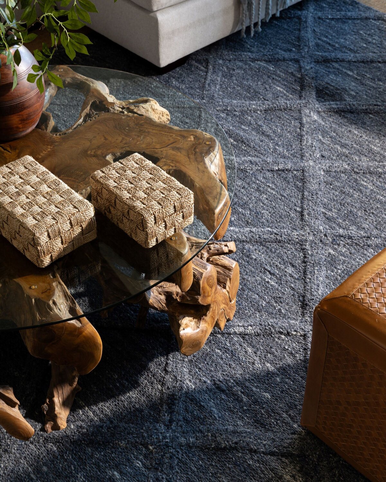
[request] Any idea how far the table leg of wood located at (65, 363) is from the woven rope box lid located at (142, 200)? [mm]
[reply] around 493 mm
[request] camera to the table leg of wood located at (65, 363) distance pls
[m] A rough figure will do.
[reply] around 2.07 m
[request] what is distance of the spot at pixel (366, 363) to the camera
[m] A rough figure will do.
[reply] around 1.86 m
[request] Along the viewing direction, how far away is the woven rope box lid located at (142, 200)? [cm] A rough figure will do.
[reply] around 196 cm
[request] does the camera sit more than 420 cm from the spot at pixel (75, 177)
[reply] no
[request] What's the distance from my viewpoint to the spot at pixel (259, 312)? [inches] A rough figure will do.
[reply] around 100 in
